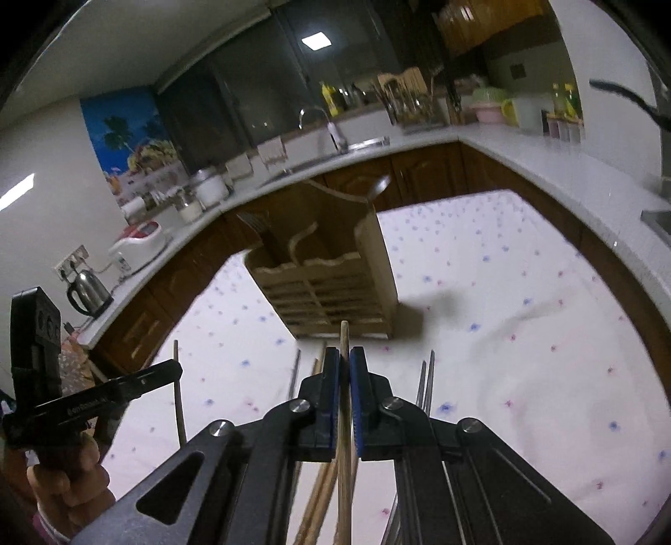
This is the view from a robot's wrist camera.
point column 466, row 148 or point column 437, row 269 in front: Point column 437, row 269
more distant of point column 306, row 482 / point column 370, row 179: Point column 370, row 179
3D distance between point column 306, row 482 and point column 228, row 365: 22.0 cm
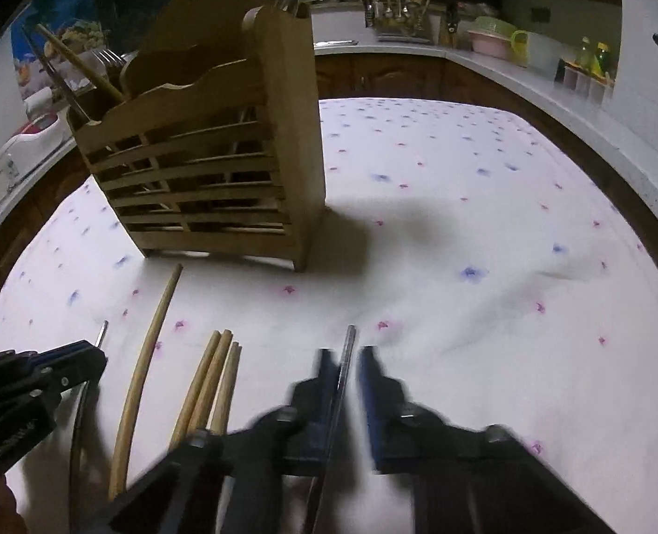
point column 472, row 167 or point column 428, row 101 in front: Point column 472, row 167
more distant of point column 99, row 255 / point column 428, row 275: Point column 99, row 255
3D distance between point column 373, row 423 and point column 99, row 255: 26.9 cm
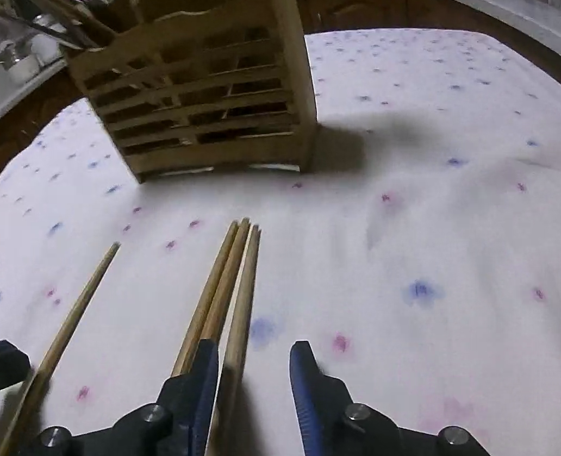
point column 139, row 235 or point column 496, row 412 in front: Point column 496, row 412
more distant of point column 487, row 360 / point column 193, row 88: Point column 193, row 88
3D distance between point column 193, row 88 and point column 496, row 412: 21.9 cm
